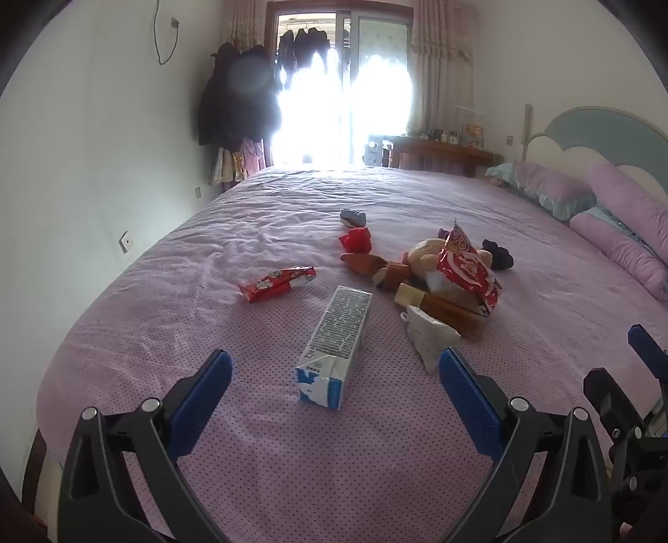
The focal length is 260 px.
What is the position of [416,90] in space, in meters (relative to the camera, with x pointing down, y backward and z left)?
(-1.849, -1.929, -0.787)

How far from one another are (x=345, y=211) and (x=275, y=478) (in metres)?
0.49

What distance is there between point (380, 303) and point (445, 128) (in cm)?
261.0

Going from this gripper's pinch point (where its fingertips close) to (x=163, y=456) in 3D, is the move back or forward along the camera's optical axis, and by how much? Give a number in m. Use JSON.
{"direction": "back", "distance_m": 0.089}

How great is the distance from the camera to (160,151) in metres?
1.24

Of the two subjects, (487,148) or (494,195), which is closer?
(494,195)

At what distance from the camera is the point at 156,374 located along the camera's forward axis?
0.20 meters

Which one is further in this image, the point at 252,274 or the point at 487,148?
the point at 487,148

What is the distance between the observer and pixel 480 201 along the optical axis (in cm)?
93.4

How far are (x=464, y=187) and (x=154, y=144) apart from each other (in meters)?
1.85

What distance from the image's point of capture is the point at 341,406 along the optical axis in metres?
0.21

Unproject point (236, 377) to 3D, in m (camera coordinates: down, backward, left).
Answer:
(0.094, -0.221, 0.095)

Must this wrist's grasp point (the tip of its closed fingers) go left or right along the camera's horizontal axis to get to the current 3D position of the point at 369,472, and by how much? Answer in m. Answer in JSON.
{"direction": "right", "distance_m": 0.026}

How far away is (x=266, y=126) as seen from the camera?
1937mm

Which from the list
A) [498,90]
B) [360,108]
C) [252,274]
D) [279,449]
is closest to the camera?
[279,449]

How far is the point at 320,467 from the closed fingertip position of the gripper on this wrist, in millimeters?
110

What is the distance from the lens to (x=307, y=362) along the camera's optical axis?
0.18 m

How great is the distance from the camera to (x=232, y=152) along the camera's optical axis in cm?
192.5

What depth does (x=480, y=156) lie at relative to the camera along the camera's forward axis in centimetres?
187.3

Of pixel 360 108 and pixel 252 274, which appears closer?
pixel 252 274

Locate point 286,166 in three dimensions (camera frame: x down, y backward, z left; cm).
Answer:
(-64.8, -136.0, 28.2)

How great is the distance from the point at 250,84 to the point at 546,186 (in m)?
2.24

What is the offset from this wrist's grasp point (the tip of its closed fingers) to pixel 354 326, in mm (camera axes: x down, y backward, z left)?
(6, -89, -16)

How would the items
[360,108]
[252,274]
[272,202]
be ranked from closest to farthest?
[252,274], [272,202], [360,108]

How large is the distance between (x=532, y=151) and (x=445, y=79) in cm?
118.4

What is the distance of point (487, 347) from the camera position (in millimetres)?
259

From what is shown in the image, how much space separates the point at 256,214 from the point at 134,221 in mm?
1099
